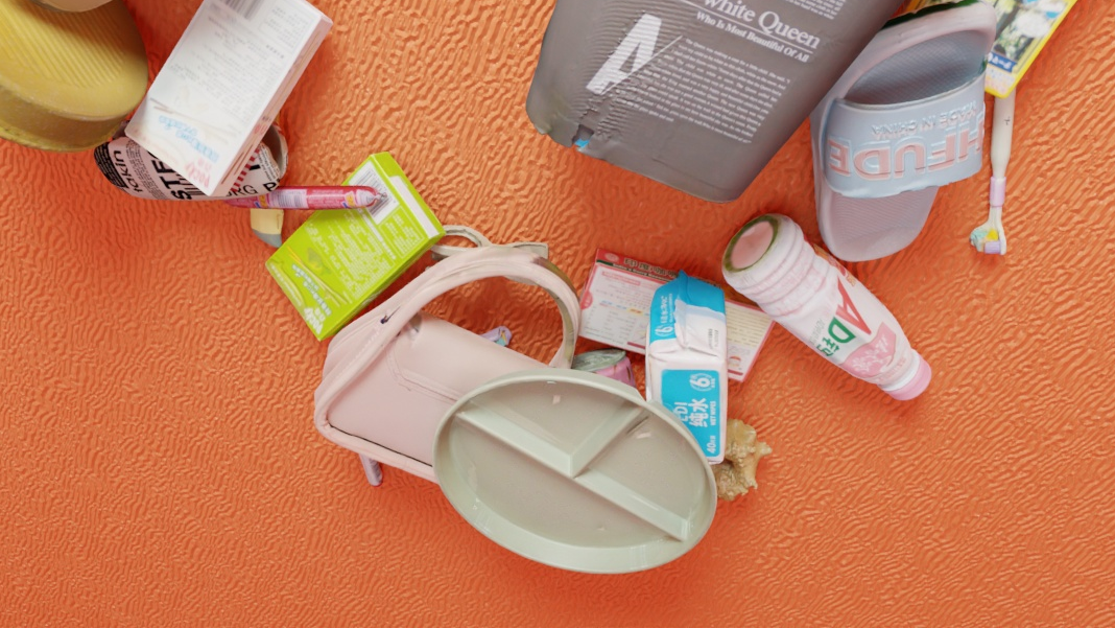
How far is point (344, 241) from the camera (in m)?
0.784
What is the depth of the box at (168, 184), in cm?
77.9
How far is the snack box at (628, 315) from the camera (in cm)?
80.3
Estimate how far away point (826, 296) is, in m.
0.725
